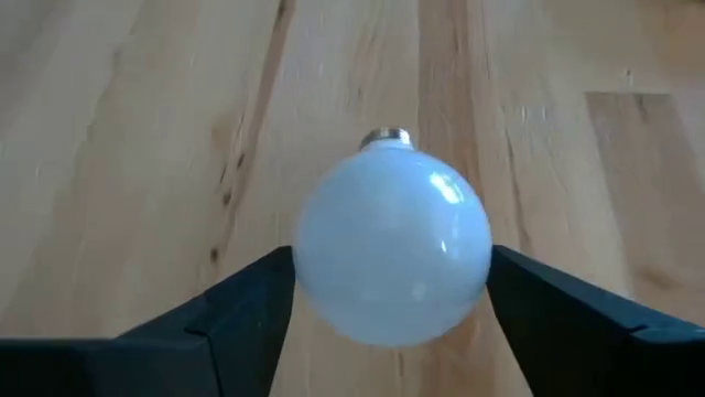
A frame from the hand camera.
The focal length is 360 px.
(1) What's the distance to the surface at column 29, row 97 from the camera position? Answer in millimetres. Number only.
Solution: 206
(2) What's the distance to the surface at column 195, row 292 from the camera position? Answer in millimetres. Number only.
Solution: 151
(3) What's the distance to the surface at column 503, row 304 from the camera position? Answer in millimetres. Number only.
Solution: 93
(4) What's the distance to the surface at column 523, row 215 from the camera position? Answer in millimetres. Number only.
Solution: 158
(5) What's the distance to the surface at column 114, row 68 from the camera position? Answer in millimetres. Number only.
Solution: 212
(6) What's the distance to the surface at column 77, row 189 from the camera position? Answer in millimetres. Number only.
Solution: 177
